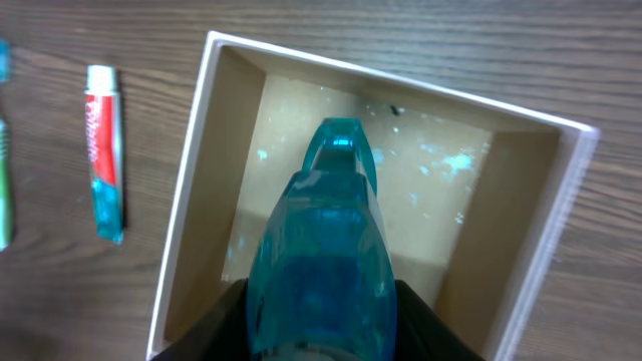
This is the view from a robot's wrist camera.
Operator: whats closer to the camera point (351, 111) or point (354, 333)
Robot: Weighing point (351, 111) against point (354, 333) for camera distance, the nearer is point (354, 333).
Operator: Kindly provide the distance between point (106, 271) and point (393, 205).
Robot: Between point (106, 271) and point (393, 205), the distance is 26.7 cm.
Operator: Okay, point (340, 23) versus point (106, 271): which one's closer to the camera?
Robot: Depth-wise, of point (340, 23) and point (106, 271), the nearer is point (340, 23).
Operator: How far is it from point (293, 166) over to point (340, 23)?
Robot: The distance separating point (293, 166) and point (340, 23) is roughly 11.7 cm.
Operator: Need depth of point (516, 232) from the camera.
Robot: Point (516, 232) appears at a camera distance of 18.0 cm.
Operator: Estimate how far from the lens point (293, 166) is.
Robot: The z-distance from the camera to point (293, 166) is 26.7 cm.
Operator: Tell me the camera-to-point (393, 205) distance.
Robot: Point (393, 205) sits 26.2 cm from the camera.
